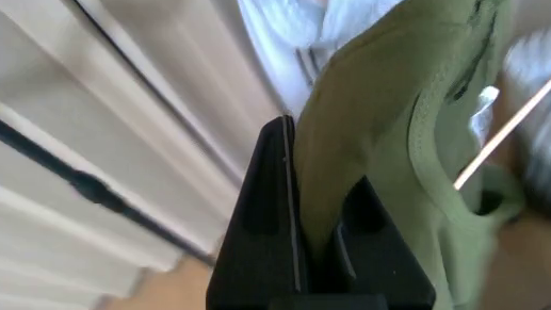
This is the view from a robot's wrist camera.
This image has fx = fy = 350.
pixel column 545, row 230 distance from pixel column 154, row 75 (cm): 107.8
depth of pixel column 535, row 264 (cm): 91.9
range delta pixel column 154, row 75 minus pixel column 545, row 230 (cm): -25.6
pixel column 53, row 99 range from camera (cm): 67.0
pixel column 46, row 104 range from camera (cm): 66.4
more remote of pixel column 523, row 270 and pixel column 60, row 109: pixel column 523, row 270
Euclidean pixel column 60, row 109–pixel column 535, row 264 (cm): 120.4
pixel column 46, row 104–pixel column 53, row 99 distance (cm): 1.7
